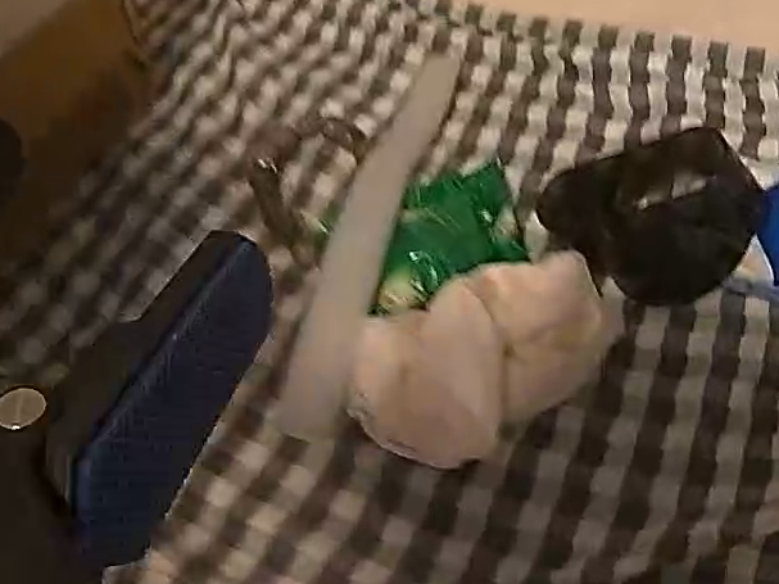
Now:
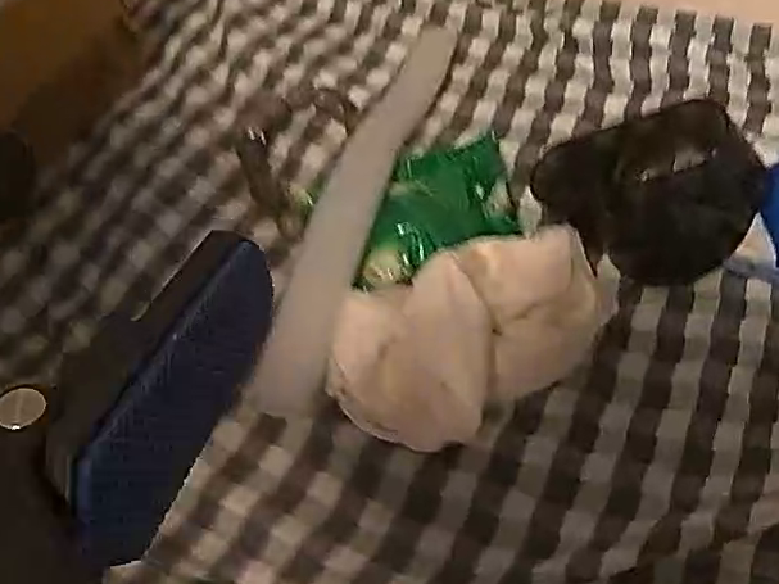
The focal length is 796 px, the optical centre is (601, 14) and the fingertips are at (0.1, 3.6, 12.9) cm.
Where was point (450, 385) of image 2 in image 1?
[466, 405]
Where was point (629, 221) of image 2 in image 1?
[631, 245]
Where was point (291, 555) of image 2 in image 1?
[318, 570]
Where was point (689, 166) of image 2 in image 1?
[688, 191]
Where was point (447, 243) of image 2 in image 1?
[458, 268]
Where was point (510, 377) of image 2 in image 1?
[521, 396]
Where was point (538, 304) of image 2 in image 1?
[547, 327]
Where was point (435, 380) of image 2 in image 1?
[452, 400]
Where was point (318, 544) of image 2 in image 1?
[344, 559]
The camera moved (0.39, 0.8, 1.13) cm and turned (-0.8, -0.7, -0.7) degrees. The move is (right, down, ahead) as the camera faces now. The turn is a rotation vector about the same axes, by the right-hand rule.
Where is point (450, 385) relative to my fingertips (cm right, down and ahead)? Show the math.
Same point in image 1: (466, 405)
Lens distortion: noticeable, but triangulation still works here
Corrected for the turn = (466, 405) rotated by (0.8, 0.7, 0.7) degrees = (472, 389)
Parallax in x = 472 − 450 = 22 px
Pixels from centre = 472 − 601 = -129 px
Depth = (focal length × move right − pixels from centre × move ahead) ÷ parallax = (796 × 0.39 − (-129) × 1.13) ÷ 22 = (310.44 − (-145.77)) ÷ 22 = 456.21 ÷ 22 = 20.7 cm
Right of the camera ≈ -4.3 cm
Down from the camera ≈ 10.6 cm
From the fingertips = (right, down, depth) − fingertips = (-4.3, 10.6, 20.7) − (0.1, 3.6, 12.9) = (-4.4, 7.0, 7.8) cm
Between the fingers? no
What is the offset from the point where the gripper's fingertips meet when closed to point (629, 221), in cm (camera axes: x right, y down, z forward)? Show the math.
Same point in image 1: (631, 245)
Lens distortion: too large to triangulate
Depth by eye ≈ 26.7 cm
Right of the camera ≈ 1.0 cm
Down from the camera ≈ 7.1 cm
From the fingertips = (right, down, depth) − fingertips = (1.0, 7.1, 26.7) − (0.1, 3.6, 12.9) = (0.9, 3.5, 13.8) cm
Between the fingers? no
